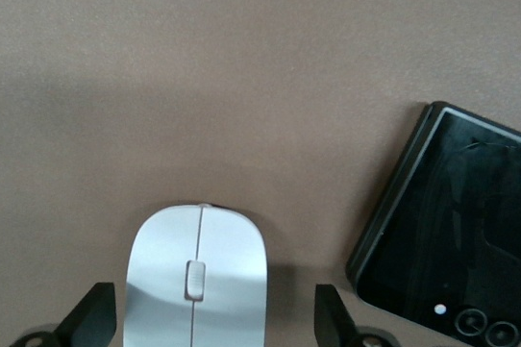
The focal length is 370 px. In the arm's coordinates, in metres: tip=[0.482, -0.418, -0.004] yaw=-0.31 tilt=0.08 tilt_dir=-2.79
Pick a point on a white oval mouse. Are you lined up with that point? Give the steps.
White oval mouse: pixel (198, 263)
Spot straight below the gripper: (215, 312)
Error right in the picture ≈ -0.003 m
Error up in the picture ≈ 0.029 m
Picture right, in the arm's axes = (cos(yaw), sin(yaw)) = (cos(-0.31), sin(-0.31)) = (0.952, -0.305)
Picture up, in the arm's axes = (-sin(yaw), cos(yaw)) = (0.305, 0.952)
Move = error right × picture right + error up × picture up = -0.003 × (0.952, -0.305) + 0.029 × (0.305, 0.952) = (0.006, 0.029) m
New position = tip + move = (0.482, -0.418) + (0.006, 0.029) = (0.488, -0.389) m
Distance to move = √(0.006² + 0.029²) = 0.030 m
Lined up (within 0.02 m)? 0.030 ≥ 0.02, so no
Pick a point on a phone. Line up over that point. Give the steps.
Phone: pixel (448, 254)
Spot straight below the gripper: (215, 312)
Error right in the picture ≈ 0.093 m
Error up in the picture ≈ 0.032 m
Picture right, in the arm's axes = (cos(yaw), sin(yaw)) = (cos(-0.31), sin(-0.31)) = (0.952, -0.305)
Picture up, in the arm's axes = (-sin(yaw), cos(yaw)) = (0.305, 0.952)
Move = error right × picture right + error up × picture up = 0.093 × (0.952, -0.305) + 0.032 × (0.305, 0.952) = (0.098, 0.002) m
New position = tip + move = (0.482, -0.418) + (0.098, 0.002) = (0.580, -0.416) m
Distance to move = √(0.098² + 0.002²) = 0.098 m
Lined up to begin with (within 0.02 m)? 0.098 ≥ 0.02, so no
